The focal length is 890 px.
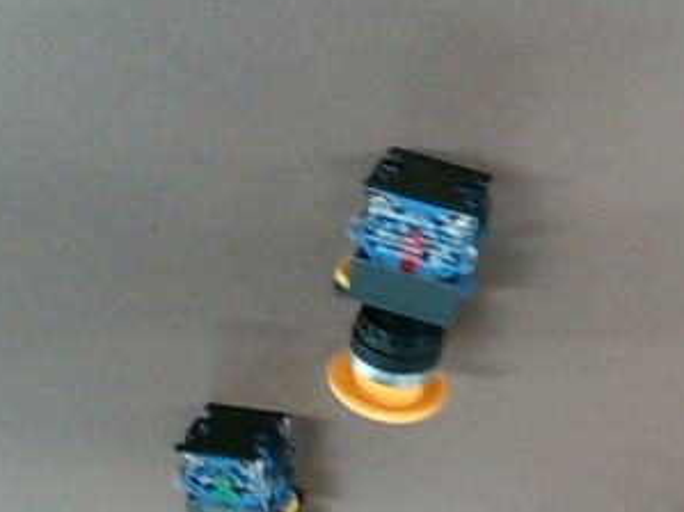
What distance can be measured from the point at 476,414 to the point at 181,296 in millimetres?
112

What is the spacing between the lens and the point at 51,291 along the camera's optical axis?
0.339m

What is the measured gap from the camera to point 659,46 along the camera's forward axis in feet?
0.755

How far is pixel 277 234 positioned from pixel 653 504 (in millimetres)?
164

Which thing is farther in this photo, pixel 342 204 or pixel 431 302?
pixel 342 204

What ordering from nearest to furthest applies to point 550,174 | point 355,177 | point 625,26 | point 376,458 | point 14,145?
point 625,26, point 550,174, point 355,177, point 14,145, point 376,458

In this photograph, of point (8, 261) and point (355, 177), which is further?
point (8, 261)

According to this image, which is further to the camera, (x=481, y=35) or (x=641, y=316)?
(x=641, y=316)

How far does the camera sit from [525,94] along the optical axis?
0.248 m

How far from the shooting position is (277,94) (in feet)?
0.895

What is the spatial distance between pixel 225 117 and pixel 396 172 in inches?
2.35

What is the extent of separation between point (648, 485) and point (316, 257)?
14.2 centimetres

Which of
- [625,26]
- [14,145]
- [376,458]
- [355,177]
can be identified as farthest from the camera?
[376,458]

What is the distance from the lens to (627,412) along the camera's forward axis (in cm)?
28.7

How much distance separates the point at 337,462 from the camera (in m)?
0.340

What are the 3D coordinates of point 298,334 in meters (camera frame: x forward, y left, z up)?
(0.316, 0.015, -0.028)

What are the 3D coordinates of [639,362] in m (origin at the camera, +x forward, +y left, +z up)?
(0.277, -0.097, -0.034)

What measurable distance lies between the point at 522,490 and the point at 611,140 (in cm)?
14.0

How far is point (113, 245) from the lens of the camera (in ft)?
1.050

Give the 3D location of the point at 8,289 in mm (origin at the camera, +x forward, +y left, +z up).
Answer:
(346, 121, -13)

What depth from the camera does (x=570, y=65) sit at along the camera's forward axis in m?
0.240

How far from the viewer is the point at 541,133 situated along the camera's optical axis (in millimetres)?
252

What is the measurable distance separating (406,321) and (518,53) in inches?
3.30
